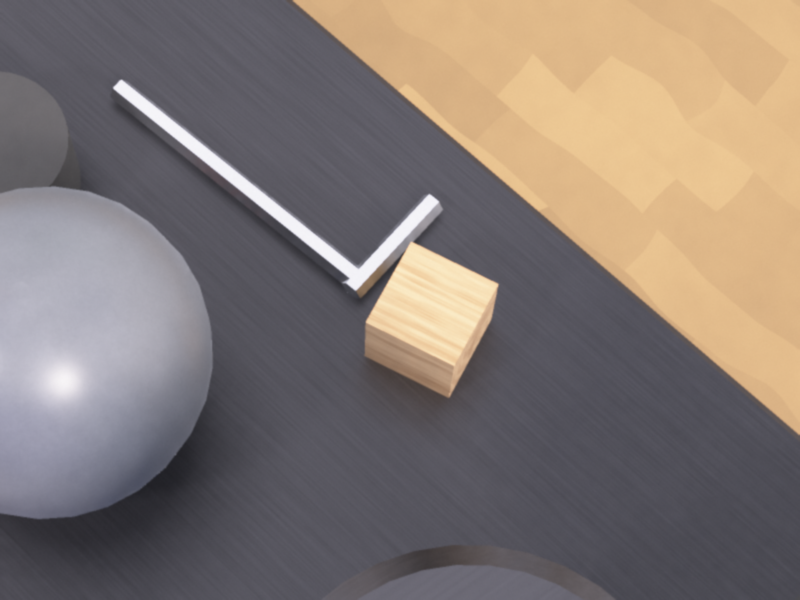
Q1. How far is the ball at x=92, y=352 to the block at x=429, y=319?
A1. Around 3.1 in

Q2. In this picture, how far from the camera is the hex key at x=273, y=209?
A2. Around 16.7 in

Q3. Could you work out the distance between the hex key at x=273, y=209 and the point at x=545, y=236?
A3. Around 2.4 in

